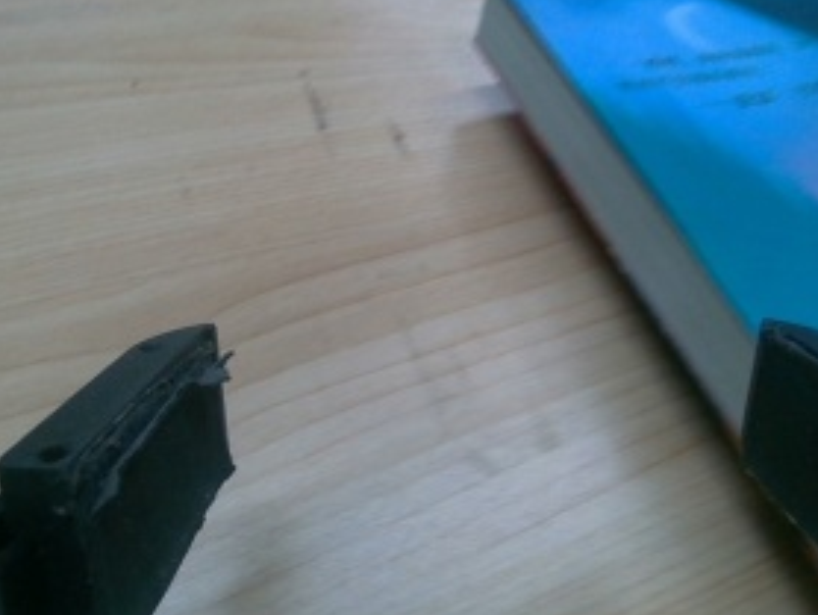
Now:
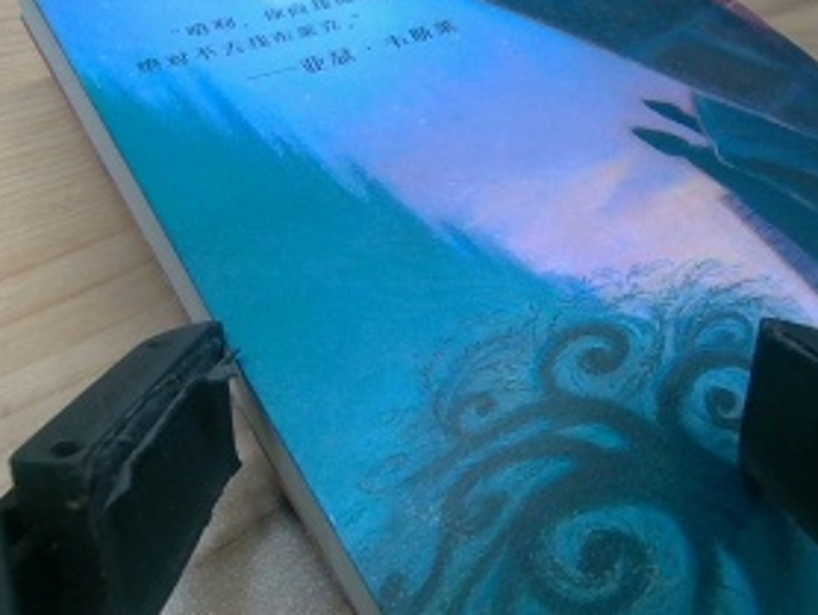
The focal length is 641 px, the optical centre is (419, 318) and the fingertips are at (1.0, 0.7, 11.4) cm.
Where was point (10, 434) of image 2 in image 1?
[481, 349]
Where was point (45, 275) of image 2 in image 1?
[490, 237]
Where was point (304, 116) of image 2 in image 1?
[744, 140]
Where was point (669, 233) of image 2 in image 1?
out of view
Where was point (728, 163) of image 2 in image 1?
out of view
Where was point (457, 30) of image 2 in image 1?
out of view
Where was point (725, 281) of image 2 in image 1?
out of view
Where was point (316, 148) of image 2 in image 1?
[758, 166]
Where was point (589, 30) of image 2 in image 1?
out of view
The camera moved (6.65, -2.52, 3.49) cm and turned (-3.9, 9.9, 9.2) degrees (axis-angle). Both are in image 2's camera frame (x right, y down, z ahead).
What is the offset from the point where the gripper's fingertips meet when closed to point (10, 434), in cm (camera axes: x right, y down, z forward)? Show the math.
In image 1: (481, 349)
Lens distortion: small
Corrected for the turn = (481, 349) rotated by (3.9, -9.9, -9.2) degrees = (371, 304)
Shift in x = 371 − 10 = 361 px
Pixels from centre = 371 − 419 = -48 px
Depth = (focal length × move right − pixels from centre × move ahead) / shift = (641 × 6.65 − (-48) × 3.49) / 361 = (4262.65 − (-167.52)) / 361 = 4430.17 / 361 = 12.3 cm
Right of the camera = (x − centre x) × depth / focal length = (10 − 419) × 12.3 / 641 = -7.8 cm
Down from the camera = (y − centre y) × depth / focal length = (434 − 318) × 12.3 / 641 = 2.2 cm
Offset = (right, down, depth) − fingertips = (-7.8, 2.2, 12.3) − (1.0, 0.7, 11.4) = (-8.8, 1.5, 0.9) cm
Between the fingers? no
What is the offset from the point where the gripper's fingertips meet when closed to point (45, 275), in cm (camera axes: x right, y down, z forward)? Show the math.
In image 1: (490, 237)
Lens distortion: small
Corrected for the turn = (490, 237) rotated by (3.9, -9.9, -9.2) degrees = (362, 191)
Shift in x = 362 − 45 = 317 px
Pixels from centre = 362 − 419 = -57 px
Depth = (focal length × move right − pixels from centre × move ahead) / shift = (641 × 6.65 − (-57) × 3.49) / 317 = (4262.65 − (-198.93)) / 317 = 4461.58 / 317 = 14.1 cm
Right of the camera = (x − centre x) × depth / focal length = (45 − 419) × 14.1 / 641 = -8.2 cm
Down from the camera = (y − centre y) × depth / focal length = (275 − 318) × 14.1 / 641 = -0.9 cm
Offset = (right, down, depth) − fingertips = (-8.2, -0.9, 14.1) − (1.0, 0.7, 11.4) = (-9.2, -1.6, 2.7) cm
Between the fingers? no
